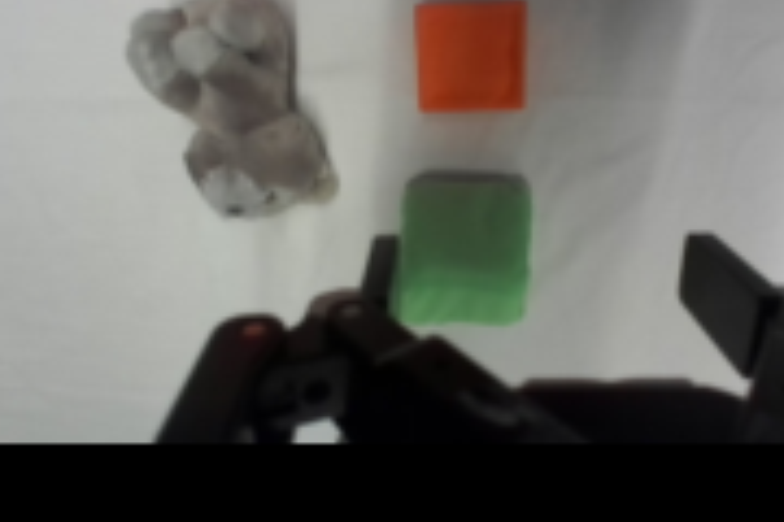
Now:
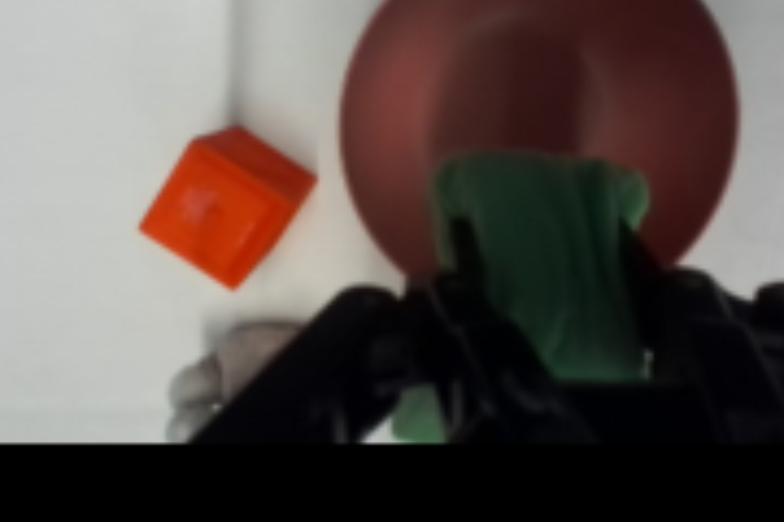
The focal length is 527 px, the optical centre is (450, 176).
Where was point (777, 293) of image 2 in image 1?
on the gripper
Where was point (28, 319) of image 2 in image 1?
out of view
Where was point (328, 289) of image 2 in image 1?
out of view
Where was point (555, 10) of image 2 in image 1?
out of view
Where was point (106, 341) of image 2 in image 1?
[73, 25]
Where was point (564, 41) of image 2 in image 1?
out of view
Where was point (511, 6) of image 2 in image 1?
out of view
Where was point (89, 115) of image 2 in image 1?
out of view
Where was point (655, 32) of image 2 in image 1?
out of view
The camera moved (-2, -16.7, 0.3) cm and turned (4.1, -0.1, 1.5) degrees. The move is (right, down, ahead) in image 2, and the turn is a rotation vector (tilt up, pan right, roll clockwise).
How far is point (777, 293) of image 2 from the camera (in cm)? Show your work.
Match in image 1: it moves with the camera, so can't triangulate
Depth by eye ≈ 11.2 cm
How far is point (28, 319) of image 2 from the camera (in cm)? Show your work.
Match in image 1: out of view, so can't triangulate
Depth by eye ≈ 32.5 cm
